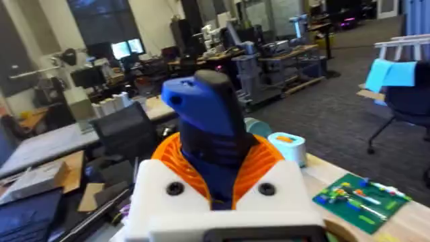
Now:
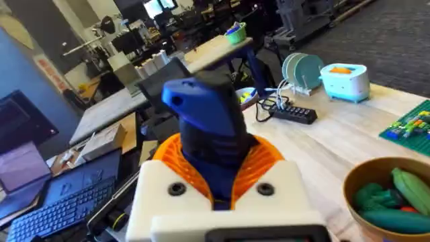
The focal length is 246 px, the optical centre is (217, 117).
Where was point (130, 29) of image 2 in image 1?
[94, 66]
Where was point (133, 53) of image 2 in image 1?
[91, 89]
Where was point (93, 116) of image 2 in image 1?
[32, 149]
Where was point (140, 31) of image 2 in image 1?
[103, 69]
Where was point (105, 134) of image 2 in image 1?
[45, 170]
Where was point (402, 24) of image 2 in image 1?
[338, 105]
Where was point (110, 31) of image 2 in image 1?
[71, 63]
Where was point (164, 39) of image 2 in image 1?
[128, 82]
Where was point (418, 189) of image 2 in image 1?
out of view
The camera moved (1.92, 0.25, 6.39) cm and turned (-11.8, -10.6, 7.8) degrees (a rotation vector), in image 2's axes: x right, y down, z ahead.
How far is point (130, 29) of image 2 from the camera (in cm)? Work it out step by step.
In image 1: (94, 66)
Lens distortion: small
Corrected for the turn = (94, 66) rotated by (11.8, 10.6, -7.8) degrees = (133, 31)
Parallax in x = 133 - 130 = 3 px, too small to triangulate
Depth by eye ~ 448.1 cm
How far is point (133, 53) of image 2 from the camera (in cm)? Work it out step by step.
In image 1: (91, 89)
Lens distortion: small
Corrected for the turn = (91, 89) rotated by (11.8, 10.6, -7.8) degrees = (135, 54)
Parallax in x = 135 - 133 = 2 px, too small to triangulate
Depth by eye ~ 445.5 cm
